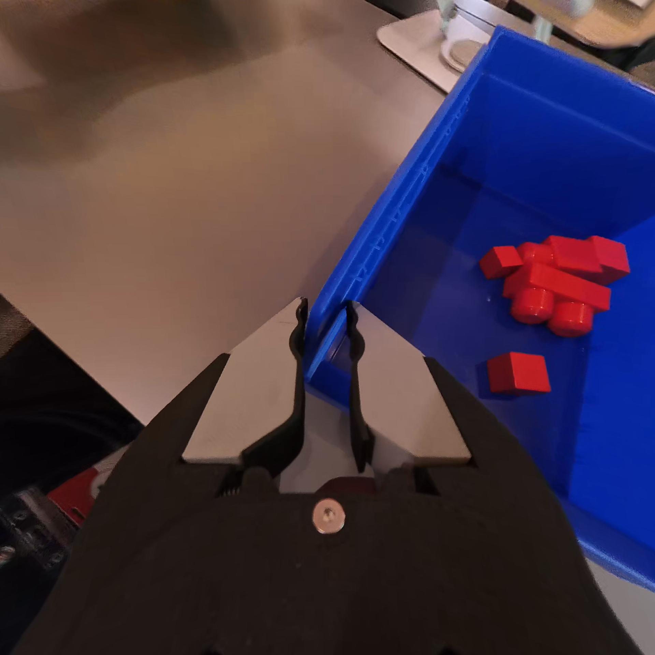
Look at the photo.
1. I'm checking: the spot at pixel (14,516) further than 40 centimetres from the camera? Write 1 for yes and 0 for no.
0
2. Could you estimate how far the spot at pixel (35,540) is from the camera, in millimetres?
about 189 millimetres
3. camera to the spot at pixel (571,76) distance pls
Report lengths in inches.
about 8.1 inches
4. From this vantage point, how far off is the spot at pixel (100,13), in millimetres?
about 322 millimetres
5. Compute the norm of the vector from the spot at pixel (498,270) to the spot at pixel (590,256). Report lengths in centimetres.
about 7.2 centimetres
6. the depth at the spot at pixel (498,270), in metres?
about 0.226 metres
